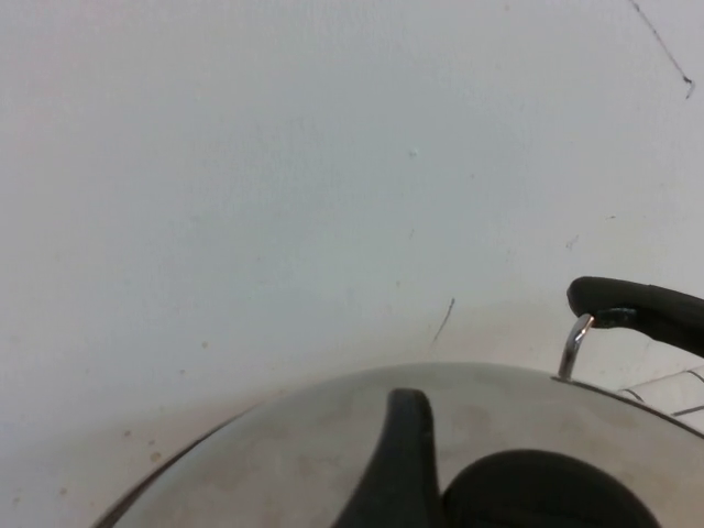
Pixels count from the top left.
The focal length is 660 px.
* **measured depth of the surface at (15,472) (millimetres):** 260
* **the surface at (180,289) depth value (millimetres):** 261
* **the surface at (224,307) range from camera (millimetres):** 274
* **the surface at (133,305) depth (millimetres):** 255
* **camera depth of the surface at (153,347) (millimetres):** 267
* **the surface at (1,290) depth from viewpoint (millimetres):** 233
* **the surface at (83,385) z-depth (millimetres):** 260
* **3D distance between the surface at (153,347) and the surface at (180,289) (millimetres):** 27
